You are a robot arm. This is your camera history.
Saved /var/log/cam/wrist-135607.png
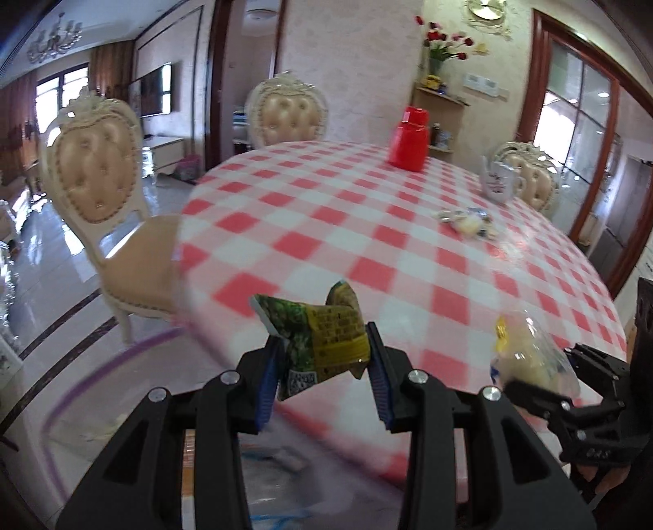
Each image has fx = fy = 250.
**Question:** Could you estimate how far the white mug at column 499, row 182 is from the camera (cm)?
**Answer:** From where the picture was taken, the white mug at column 499, row 182 is about 68.2 cm away.

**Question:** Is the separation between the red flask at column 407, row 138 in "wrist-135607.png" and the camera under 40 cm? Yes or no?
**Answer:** no

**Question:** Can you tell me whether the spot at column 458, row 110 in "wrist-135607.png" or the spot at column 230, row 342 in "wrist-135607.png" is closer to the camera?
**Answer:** Between the spot at column 458, row 110 in "wrist-135607.png" and the spot at column 230, row 342 in "wrist-135607.png", the lens is nearest to the spot at column 230, row 342 in "wrist-135607.png".

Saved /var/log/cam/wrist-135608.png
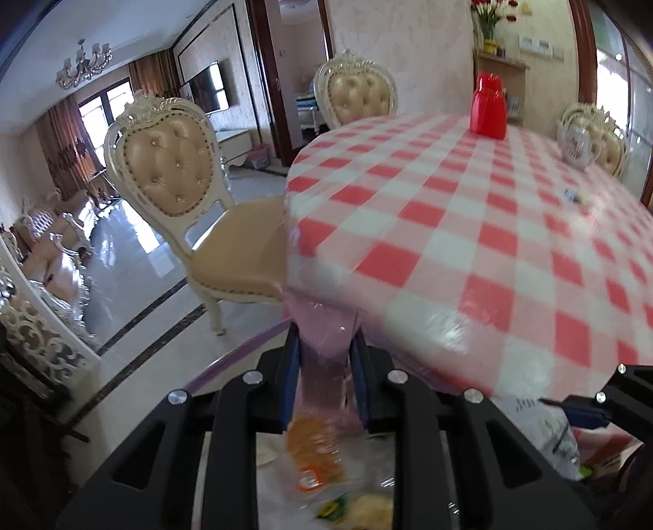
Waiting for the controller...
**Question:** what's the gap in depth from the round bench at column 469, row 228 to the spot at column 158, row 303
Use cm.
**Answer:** The difference in camera distance, the spot at column 158, row 303 minus the round bench at column 469, row 228, is 105.7 cm.

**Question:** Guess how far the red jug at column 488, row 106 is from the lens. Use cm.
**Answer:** The depth of the red jug at column 488, row 106 is 56.1 cm.

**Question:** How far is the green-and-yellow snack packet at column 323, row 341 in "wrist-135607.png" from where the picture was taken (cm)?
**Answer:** Relative to the camera, the green-and-yellow snack packet at column 323, row 341 in "wrist-135607.png" sits at a depth of 9.2 cm.

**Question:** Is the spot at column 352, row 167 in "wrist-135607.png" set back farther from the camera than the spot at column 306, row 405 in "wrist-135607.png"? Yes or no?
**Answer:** yes

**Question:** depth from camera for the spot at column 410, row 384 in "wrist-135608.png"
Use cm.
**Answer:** The camera sees the spot at column 410, row 384 in "wrist-135608.png" at a depth of 7.4 cm.

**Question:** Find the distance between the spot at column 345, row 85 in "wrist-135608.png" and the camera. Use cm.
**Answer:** Along the camera's viewing axis, the spot at column 345, row 85 in "wrist-135608.png" is 110.1 cm out.

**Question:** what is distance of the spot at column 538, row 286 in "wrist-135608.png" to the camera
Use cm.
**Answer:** From where the picture was taken, the spot at column 538, row 286 in "wrist-135608.png" is about 20.4 cm away.

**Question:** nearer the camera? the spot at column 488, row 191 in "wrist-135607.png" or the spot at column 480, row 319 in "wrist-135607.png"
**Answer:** Out of the spot at column 488, row 191 in "wrist-135607.png" and the spot at column 480, row 319 in "wrist-135607.png", closest to the camera is the spot at column 480, row 319 in "wrist-135607.png".

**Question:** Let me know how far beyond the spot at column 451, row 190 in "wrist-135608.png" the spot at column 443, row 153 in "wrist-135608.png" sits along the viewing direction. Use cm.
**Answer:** Relative to the camera, the spot at column 443, row 153 in "wrist-135608.png" is deeper than the spot at column 451, row 190 in "wrist-135608.png" by 13.9 cm.

